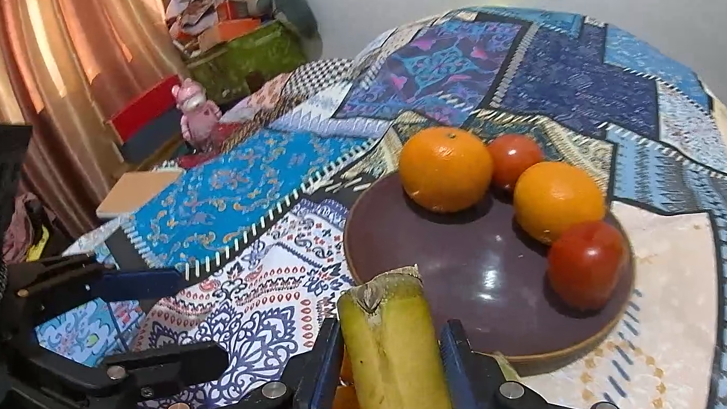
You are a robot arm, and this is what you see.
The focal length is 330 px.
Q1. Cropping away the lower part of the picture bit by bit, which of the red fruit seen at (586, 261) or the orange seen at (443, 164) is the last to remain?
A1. the orange

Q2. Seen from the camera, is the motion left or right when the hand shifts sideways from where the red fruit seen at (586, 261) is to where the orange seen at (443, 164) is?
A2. left

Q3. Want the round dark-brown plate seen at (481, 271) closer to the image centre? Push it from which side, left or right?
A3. right

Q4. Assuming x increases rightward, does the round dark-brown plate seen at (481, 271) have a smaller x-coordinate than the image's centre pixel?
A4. no

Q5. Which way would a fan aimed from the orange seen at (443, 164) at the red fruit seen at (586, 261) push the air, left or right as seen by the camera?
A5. right

